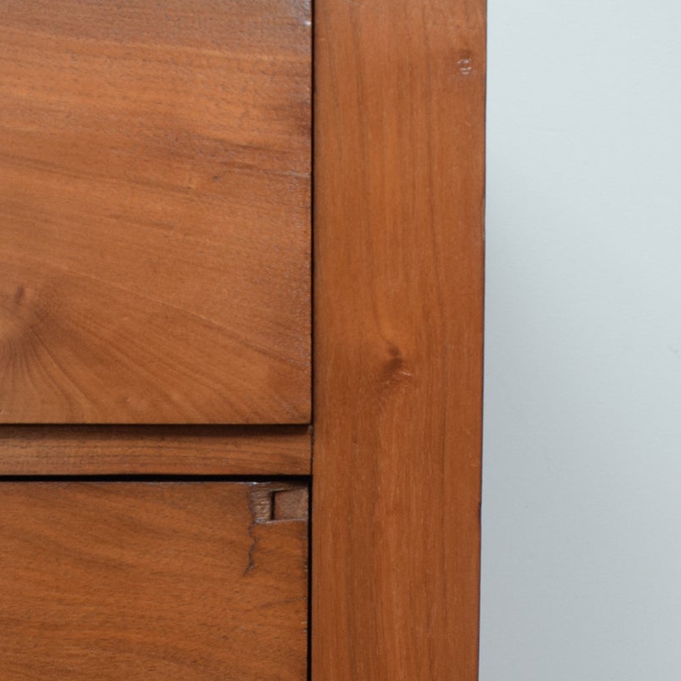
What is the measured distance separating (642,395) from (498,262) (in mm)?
187

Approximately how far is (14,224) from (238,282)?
0.37 ft

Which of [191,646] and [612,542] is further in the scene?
[612,542]

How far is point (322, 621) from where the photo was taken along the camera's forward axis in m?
0.58

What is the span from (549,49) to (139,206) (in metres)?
0.67

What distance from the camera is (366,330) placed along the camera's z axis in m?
0.59

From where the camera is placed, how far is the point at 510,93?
3.76 ft

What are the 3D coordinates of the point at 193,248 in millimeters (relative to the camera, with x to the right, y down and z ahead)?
(-72, -45, 574)

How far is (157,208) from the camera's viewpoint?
57 cm

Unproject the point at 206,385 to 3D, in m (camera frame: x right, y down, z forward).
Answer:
(-0.07, 0.02, 0.58)

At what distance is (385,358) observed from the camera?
59 centimetres

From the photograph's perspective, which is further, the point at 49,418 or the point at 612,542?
the point at 612,542

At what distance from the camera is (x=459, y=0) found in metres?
0.59

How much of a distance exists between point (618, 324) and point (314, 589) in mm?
648

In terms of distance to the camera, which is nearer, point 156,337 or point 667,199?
point 156,337

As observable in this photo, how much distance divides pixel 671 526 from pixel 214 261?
0.73 meters

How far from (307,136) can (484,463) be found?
0.66 metres

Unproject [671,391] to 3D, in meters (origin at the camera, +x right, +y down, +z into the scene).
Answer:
(0.32, 0.05, 1.16)

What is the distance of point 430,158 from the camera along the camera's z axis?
59cm

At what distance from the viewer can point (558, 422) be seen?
1.16 m

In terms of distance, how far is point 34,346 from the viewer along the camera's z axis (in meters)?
0.57
